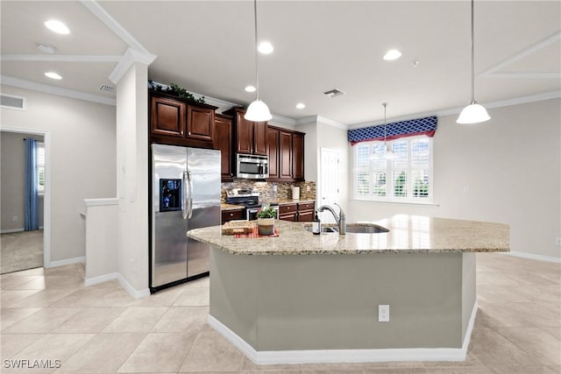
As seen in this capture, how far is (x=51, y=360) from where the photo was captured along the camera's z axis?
193 centimetres

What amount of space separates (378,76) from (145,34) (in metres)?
2.83

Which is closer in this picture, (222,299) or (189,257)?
(222,299)

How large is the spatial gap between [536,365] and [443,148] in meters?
4.27

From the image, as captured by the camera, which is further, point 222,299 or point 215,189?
point 215,189

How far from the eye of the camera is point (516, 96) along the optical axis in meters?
4.41

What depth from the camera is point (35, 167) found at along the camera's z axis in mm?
6598

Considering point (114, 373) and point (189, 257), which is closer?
point (114, 373)

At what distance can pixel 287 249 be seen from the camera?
1646 mm

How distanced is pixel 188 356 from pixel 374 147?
18.7 feet

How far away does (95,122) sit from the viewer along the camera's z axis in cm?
427

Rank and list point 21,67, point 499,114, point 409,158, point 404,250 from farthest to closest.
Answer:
1. point 409,158
2. point 499,114
3. point 21,67
4. point 404,250

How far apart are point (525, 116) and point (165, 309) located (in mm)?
6111

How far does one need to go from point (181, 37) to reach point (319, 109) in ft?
10.4

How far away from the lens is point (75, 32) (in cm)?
249

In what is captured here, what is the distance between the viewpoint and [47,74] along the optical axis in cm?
341

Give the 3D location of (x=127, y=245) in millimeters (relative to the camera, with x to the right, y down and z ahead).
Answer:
(-1843, 708, 3174)

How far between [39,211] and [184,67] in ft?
20.9

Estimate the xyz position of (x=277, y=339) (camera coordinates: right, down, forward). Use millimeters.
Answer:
(-22, 1101, 1902)

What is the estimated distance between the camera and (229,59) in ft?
10.2

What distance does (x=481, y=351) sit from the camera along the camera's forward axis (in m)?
2.01

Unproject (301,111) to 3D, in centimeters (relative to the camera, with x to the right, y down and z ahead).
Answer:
(44, -154, 538)

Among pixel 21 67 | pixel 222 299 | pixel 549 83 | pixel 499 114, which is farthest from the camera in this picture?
pixel 499 114
